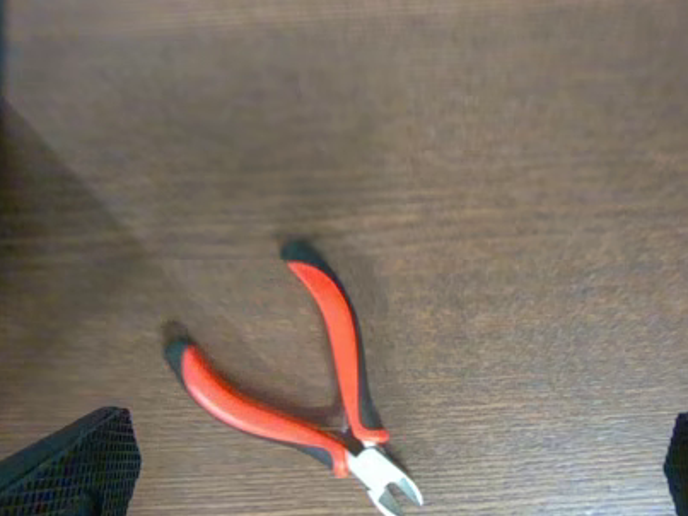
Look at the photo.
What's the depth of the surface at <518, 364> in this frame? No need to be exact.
It's 21 cm away.

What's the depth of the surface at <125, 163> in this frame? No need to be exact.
It's 24 cm away.

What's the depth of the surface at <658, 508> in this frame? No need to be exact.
It's 20 cm away.

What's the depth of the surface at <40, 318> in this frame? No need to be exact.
It's 24 cm away.

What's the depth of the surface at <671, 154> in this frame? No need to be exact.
It's 22 cm away.

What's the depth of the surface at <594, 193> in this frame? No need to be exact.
It's 22 cm away.

